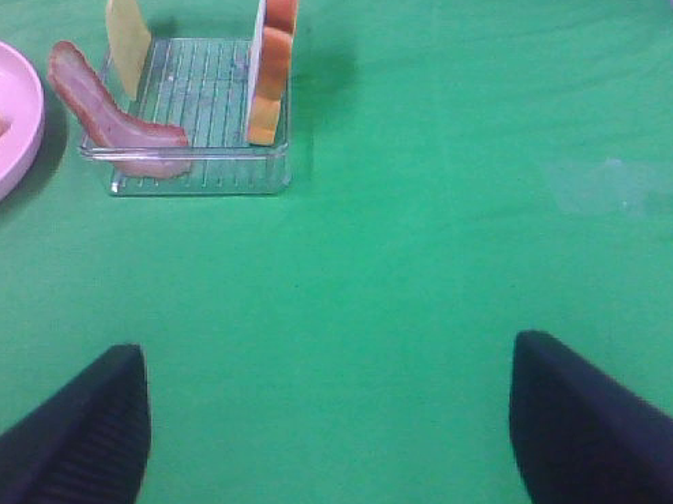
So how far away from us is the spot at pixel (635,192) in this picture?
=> 47.0 cm.
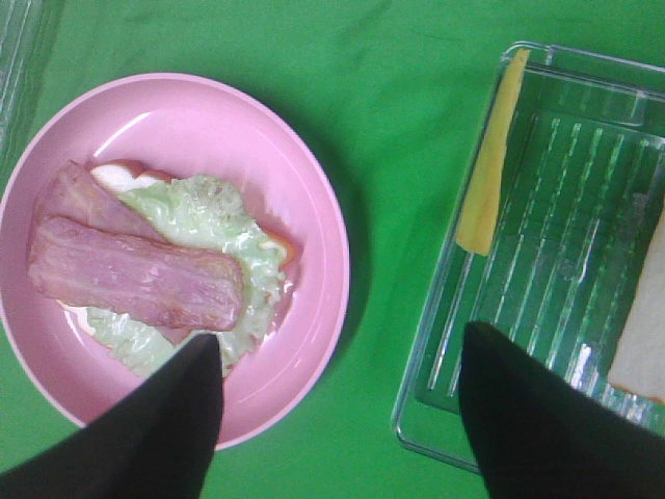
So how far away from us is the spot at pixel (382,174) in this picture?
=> 29.5 cm.
